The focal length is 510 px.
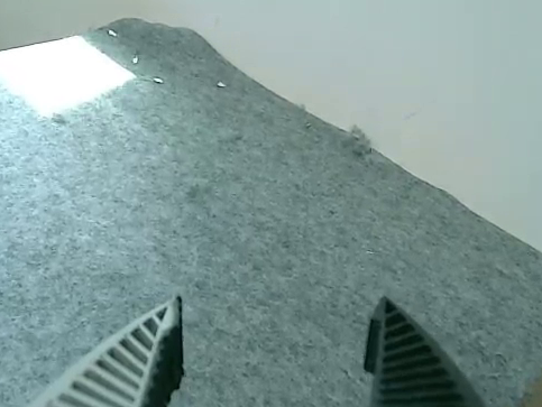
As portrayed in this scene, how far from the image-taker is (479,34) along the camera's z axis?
45.1cm

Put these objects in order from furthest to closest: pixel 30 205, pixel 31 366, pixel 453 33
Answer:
pixel 453 33
pixel 30 205
pixel 31 366

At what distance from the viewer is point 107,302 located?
0.945ft

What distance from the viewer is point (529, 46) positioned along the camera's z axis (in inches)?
16.99

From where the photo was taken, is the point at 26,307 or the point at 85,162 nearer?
the point at 26,307

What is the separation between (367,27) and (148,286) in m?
0.34

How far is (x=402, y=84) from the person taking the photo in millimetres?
511

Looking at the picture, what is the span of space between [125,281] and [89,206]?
0.07 meters

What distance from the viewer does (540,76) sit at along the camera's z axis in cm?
43.6

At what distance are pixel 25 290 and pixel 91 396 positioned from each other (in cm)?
21.5

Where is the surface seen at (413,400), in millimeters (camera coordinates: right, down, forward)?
(26, 36, 91)

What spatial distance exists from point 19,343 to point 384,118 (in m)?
0.41

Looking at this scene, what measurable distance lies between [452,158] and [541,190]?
8.5 centimetres

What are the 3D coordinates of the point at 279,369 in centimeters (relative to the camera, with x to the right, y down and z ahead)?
(0.5, 9.7, 29.1)

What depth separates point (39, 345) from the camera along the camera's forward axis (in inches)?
10.09

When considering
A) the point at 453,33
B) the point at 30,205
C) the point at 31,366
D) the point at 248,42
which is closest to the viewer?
the point at 31,366

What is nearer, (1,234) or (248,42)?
(1,234)

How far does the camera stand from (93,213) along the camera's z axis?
334 millimetres

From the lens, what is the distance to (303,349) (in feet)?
1.00

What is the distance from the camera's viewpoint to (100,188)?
352 mm

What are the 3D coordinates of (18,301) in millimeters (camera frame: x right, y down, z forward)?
(-140, 54, 271)

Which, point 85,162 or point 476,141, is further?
point 476,141

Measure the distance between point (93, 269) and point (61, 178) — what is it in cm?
8.3
